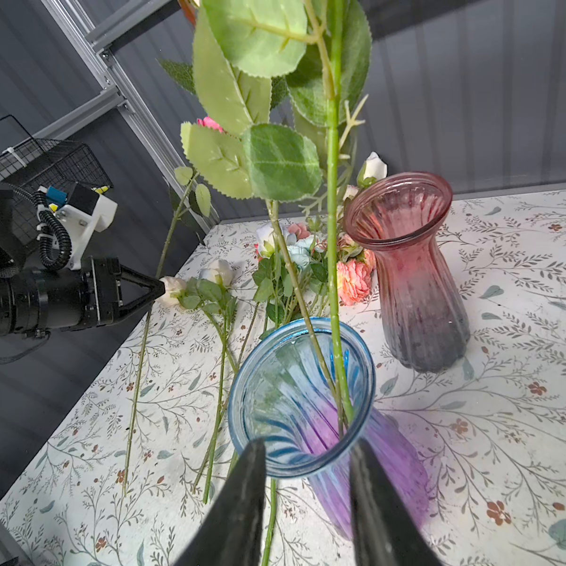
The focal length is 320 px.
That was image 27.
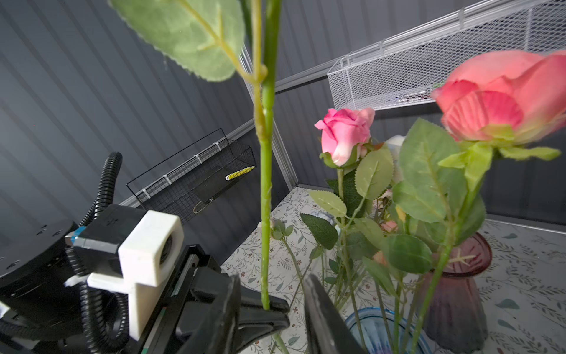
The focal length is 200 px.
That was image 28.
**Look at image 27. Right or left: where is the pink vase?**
right

